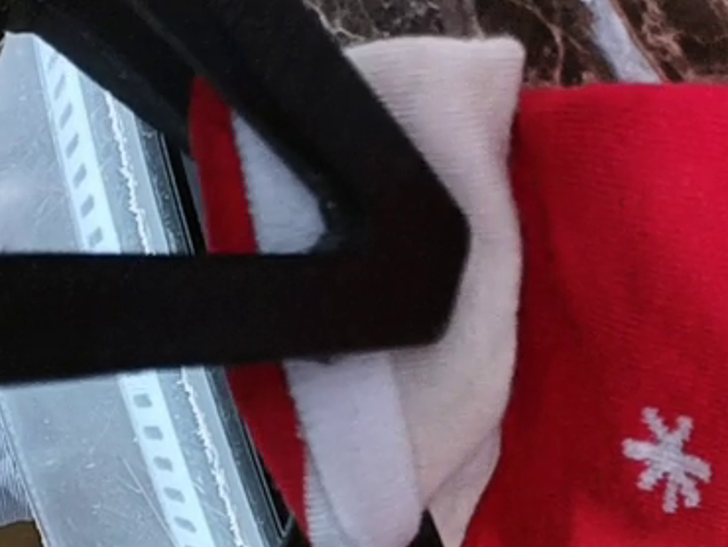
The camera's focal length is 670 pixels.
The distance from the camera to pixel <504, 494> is 10.3 centimeters.
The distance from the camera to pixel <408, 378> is 8.3 centimeters.
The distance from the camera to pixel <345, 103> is 6.6 centimeters.
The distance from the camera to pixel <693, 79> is 7.7 centimeters.
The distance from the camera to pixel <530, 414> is 9.8 centimeters.
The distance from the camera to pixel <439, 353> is 8.5 centimeters.
